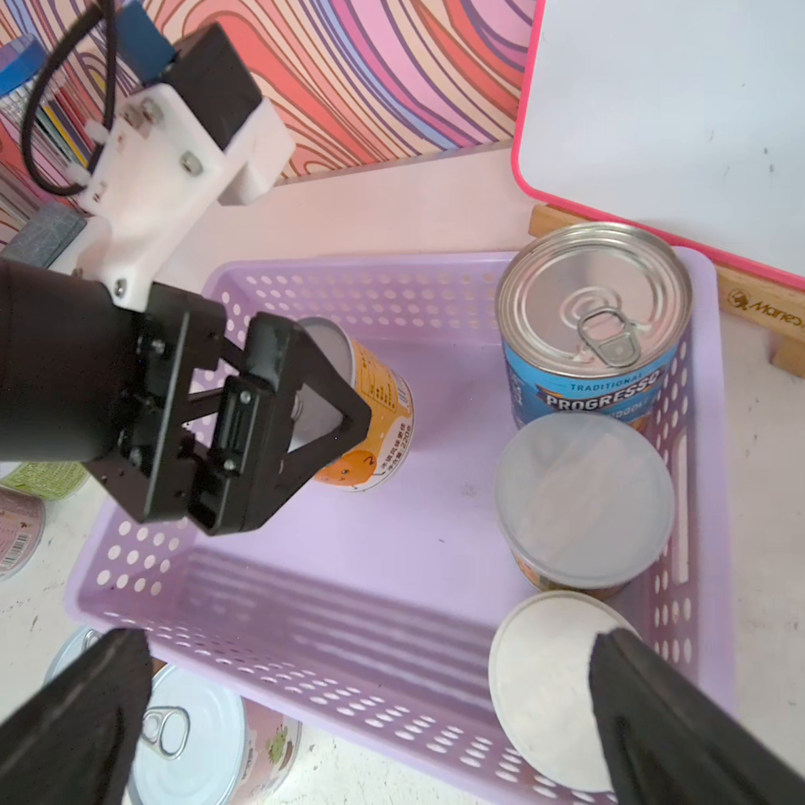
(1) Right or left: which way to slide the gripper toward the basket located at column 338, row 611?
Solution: Left.
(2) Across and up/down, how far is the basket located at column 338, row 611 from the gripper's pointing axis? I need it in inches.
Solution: 1.1 inches to the left / 6.7 inches down.
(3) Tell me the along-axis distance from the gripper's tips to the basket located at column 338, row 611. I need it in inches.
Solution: 5.9 inches.
